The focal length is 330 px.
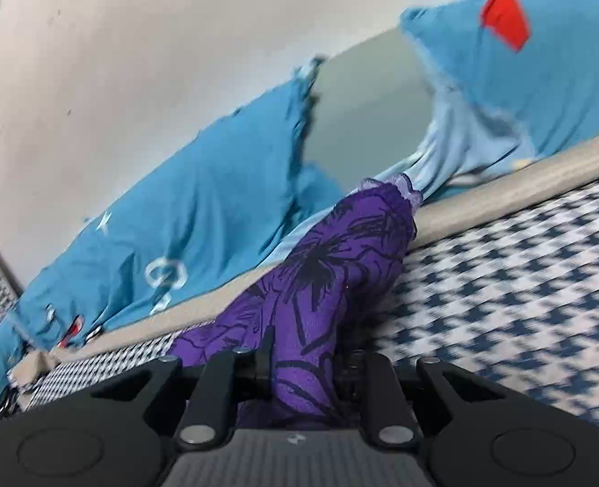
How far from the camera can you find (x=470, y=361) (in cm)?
16.7

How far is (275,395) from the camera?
8.9 centimetres

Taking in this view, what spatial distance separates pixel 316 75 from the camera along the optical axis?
288mm

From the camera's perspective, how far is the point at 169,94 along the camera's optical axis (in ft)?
1.285

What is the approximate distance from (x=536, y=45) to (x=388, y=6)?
6.24 inches

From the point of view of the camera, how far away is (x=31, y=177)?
517 millimetres

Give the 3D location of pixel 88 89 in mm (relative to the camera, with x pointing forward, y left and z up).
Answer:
(402, 321, 240)

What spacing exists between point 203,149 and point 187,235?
0.102 m

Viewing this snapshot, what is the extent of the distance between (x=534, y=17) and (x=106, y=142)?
0.570 metres

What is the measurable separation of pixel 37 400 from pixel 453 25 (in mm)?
906

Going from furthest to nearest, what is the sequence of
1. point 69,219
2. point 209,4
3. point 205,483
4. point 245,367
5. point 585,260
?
point 69,219, point 209,4, point 585,260, point 245,367, point 205,483

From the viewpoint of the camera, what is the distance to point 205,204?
36.2 centimetres

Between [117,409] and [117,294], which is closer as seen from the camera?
[117,409]

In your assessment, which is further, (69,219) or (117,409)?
(69,219)

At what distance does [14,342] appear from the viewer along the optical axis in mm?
581

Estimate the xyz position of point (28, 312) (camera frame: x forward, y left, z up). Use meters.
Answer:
(0.615, 0.661, -0.163)

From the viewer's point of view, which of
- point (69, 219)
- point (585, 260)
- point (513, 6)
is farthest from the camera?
point (69, 219)

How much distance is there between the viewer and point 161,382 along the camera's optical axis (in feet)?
0.233

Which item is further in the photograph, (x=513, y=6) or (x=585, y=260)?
(x=513, y=6)

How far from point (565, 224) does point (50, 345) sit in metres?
0.948

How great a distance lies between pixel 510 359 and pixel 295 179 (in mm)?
236

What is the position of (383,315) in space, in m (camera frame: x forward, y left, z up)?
(0.233, -0.060, -0.051)

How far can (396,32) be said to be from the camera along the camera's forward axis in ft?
0.847
